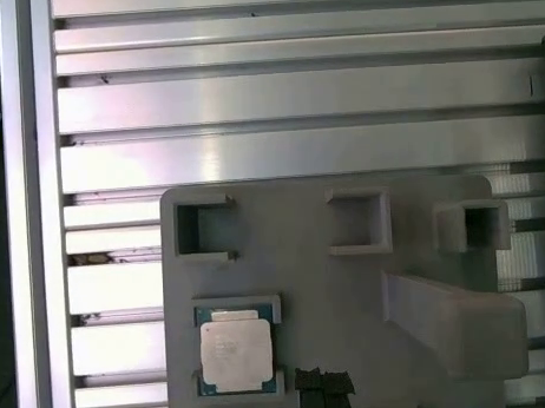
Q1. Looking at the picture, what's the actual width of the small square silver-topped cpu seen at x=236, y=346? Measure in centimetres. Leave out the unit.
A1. 4.2

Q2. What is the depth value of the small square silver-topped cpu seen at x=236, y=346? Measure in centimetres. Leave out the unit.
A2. 28.5

